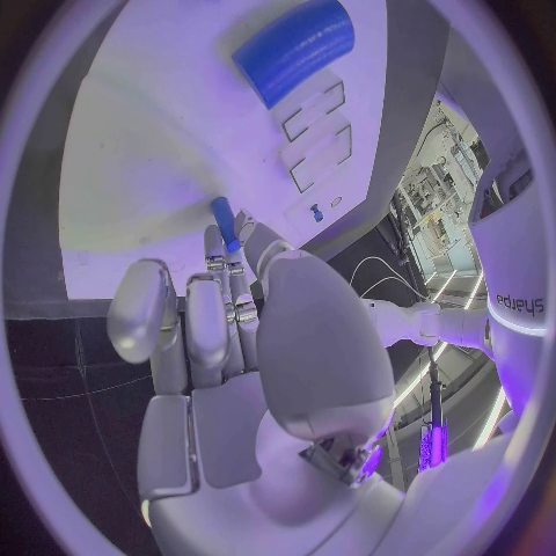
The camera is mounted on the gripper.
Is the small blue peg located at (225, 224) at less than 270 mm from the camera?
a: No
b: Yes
b
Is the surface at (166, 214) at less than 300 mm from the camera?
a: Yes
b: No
a
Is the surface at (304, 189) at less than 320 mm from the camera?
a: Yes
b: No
a
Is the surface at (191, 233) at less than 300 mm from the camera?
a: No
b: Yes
b
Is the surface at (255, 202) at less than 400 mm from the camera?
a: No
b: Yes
b
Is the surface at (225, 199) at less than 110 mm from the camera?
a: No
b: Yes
a
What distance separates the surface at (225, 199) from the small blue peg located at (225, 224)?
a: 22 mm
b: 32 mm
a
